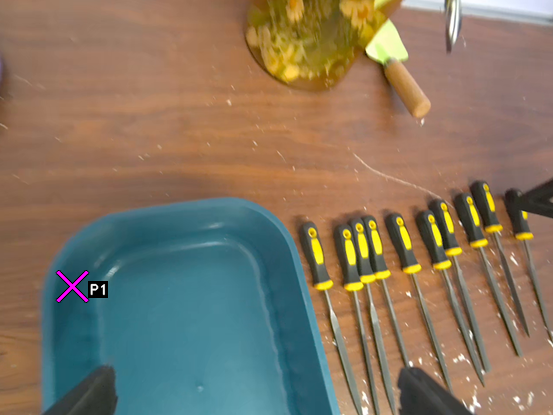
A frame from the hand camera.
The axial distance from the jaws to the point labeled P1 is 9 cm.
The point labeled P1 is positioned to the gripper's left.
